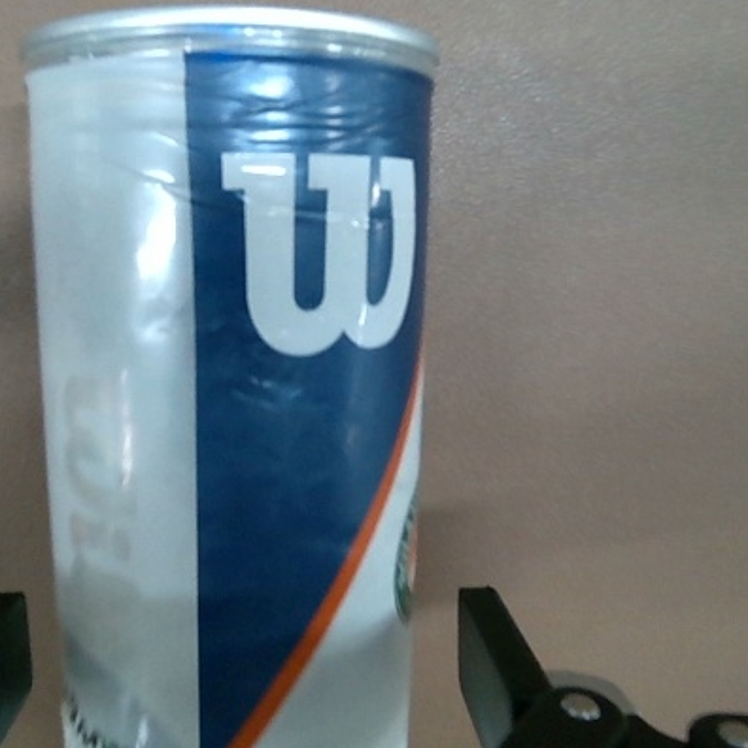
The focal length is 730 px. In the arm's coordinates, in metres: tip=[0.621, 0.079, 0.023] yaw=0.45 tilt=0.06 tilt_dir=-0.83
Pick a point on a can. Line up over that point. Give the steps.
Can: pixel (233, 153)
Going straight down, the gripper lands at: (245, 603)
Error right in the image ≈ 0.001 m
Error up in the image ≈ 0.095 m
Image right, in the arm's axes = (cos(yaw), sin(yaw)) = (cos(0.45), sin(0.45)) = (0.900, 0.435)
Image up, in the arm's axes = (-sin(yaw), cos(yaw)) = (-0.435, 0.900)
Move = error right × image right + error up × image up = 0.001 × (0.900, 0.435) + 0.095 × (-0.435, 0.900) = (-0.040, 0.086) m
Target = tip + move = (0.621, 0.079) + (-0.040, 0.086) = (0.581, 0.165) m
Length of the move = √((-0.040)² + 0.086²) = 0.095 m
Lined up before moving (within 0.02 m)? 0.095 ≥ 0.02, so no
